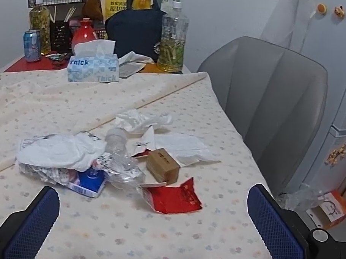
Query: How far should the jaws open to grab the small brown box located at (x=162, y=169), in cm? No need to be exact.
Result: 4cm
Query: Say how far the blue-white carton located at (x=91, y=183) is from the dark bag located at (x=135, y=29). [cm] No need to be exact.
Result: 61cm
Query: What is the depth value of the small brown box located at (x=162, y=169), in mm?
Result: 306mm
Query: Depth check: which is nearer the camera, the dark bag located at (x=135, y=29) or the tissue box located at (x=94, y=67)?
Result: the tissue box
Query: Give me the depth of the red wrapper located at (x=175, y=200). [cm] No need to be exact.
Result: 30cm
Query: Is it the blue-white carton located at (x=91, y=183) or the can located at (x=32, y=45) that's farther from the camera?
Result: the can
